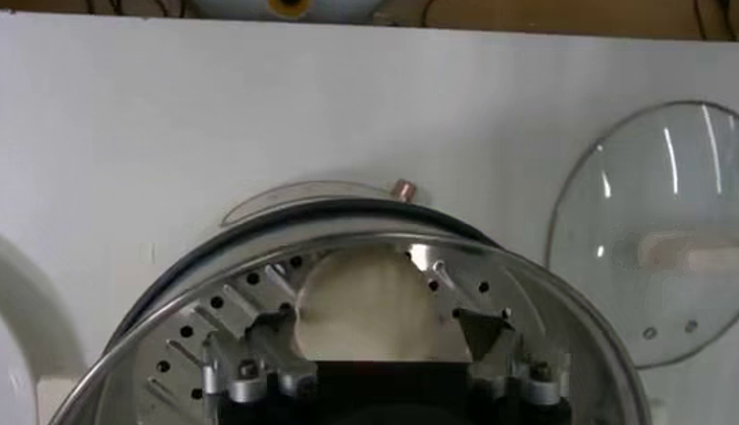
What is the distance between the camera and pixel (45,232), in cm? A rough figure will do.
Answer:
34 cm or so.
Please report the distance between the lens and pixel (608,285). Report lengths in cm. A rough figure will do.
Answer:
That's 46 cm.
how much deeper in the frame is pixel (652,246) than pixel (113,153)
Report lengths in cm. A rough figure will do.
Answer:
Approximately 9 cm.
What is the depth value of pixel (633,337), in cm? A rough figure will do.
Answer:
Around 48 cm.
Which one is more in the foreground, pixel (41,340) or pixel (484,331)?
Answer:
Pixel (484,331) is in front.
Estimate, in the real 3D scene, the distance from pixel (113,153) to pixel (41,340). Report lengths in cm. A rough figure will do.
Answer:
Straight line: 17 cm.
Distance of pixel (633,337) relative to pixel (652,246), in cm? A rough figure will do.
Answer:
Roughly 11 cm.
